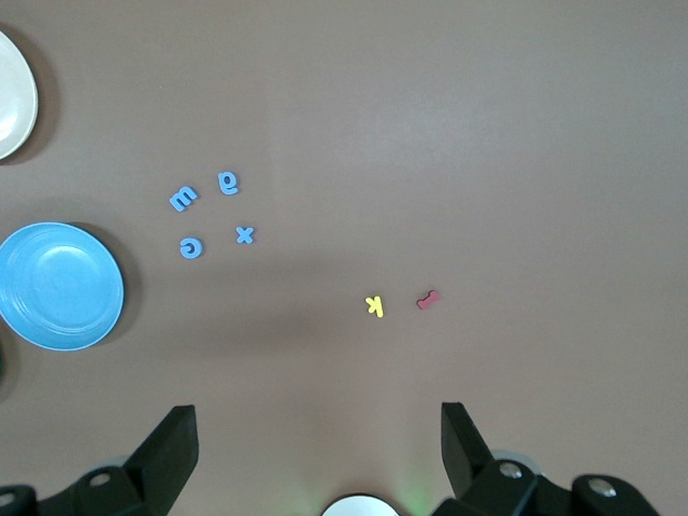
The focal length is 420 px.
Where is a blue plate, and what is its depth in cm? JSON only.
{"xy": [60, 278], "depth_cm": 63.4}
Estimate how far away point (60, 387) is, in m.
0.674
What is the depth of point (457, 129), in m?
0.595
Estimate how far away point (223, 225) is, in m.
0.624
